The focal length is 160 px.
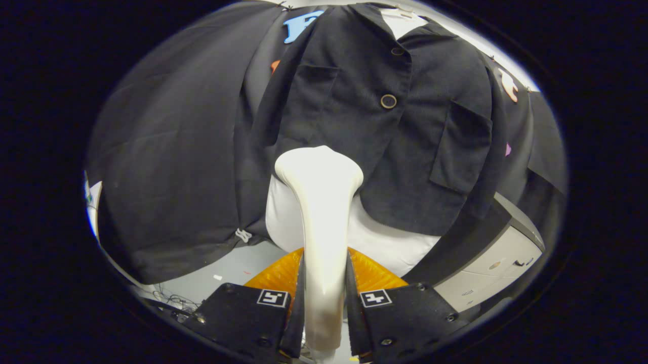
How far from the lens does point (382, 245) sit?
0.233 meters

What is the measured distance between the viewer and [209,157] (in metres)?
0.570

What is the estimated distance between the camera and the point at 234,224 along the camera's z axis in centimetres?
79.0

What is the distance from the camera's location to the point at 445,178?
0.187 meters

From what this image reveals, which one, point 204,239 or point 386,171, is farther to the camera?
point 204,239

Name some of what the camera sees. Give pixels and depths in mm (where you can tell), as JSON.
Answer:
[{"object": "grey drawer cabinet", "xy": [501, 263]}, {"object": "dark jacket", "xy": [385, 116], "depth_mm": 194}, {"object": "white garment steamer", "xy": [321, 202]}]

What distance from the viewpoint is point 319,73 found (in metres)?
0.190

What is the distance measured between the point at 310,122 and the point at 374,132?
0.320 ft

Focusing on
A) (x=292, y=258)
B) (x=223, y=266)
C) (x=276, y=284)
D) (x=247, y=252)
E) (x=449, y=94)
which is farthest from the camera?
(x=247, y=252)

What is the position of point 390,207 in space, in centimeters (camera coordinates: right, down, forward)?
(8.9, 3.8, 22.2)

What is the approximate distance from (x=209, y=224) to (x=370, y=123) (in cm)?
87.6

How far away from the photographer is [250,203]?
84.9 centimetres

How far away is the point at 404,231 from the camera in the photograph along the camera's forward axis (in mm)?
227

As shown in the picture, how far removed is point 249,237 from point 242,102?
85.8cm

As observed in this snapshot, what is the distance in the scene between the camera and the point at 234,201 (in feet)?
2.472

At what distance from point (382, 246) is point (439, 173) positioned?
0.510 ft

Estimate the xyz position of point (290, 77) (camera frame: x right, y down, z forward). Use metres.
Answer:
(-0.064, -0.208, 0.210)

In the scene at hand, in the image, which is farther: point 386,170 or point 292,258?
point 386,170
